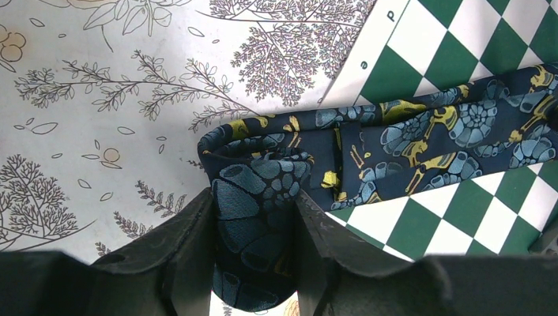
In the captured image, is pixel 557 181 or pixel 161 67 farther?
pixel 557 181

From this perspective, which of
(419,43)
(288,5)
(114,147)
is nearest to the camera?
(114,147)

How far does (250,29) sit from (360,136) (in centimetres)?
8.6

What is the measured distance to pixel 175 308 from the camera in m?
0.070

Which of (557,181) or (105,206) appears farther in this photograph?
(557,181)

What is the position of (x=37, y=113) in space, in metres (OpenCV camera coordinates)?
(-0.113, -0.021, 0.151)

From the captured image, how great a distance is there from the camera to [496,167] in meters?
0.257

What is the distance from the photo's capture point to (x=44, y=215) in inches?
6.21

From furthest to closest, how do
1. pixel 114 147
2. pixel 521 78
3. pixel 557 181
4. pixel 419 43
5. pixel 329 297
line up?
pixel 557 181 → pixel 521 78 → pixel 419 43 → pixel 114 147 → pixel 329 297

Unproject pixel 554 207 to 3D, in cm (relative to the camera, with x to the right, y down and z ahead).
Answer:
(23.8, 4.3, 30.6)

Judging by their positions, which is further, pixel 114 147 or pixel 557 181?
pixel 557 181

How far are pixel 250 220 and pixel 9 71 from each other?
0.130 m

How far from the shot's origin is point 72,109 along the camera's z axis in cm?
15.6

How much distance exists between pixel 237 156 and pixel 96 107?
0.073 metres

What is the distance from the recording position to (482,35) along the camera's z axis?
0.248 metres

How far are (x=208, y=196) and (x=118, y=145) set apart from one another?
6.9 cm

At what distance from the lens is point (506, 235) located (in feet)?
0.941

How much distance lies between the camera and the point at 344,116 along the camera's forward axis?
0.655ft

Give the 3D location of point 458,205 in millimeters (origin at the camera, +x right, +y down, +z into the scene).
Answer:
(134, 36, 262)

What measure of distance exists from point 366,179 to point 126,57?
14.9 cm

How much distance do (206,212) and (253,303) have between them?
42mm

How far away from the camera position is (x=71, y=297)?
3.8cm

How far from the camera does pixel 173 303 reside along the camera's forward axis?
0.224 feet
